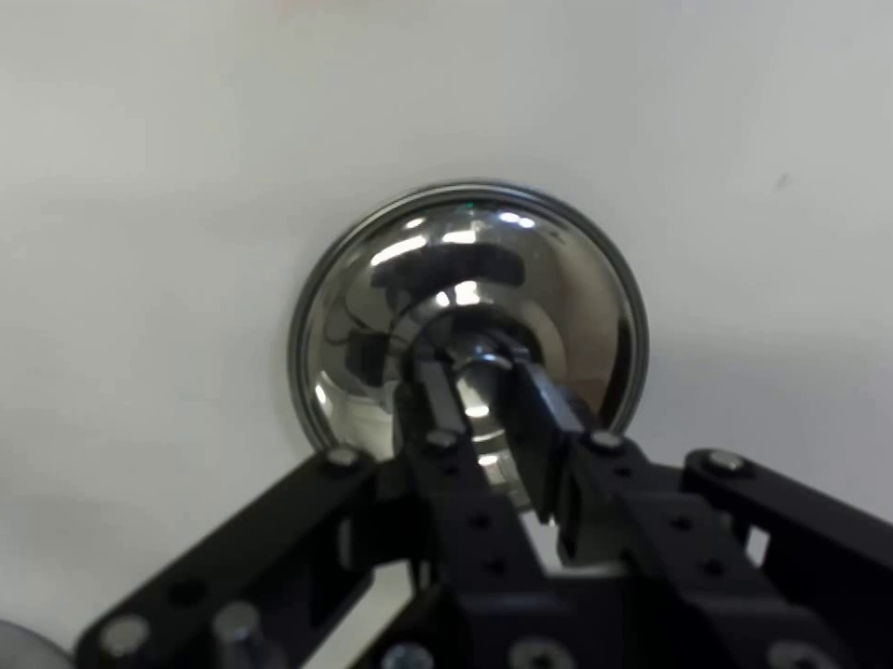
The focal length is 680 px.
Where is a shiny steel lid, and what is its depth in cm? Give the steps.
Pixel: (476, 248)
Opposite edges: (290, 335), (639, 295)
Apparent size = sqrt((639 - 290)^2 + (335 - 295)^2) = 351 px
Actual size: about 9.1 cm
Depth = focal length * actual size / apparent size = 680 * 9.1 / 351 = 17.6 cm
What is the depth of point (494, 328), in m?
0.178
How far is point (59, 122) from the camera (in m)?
0.180
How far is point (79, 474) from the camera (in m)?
0.199
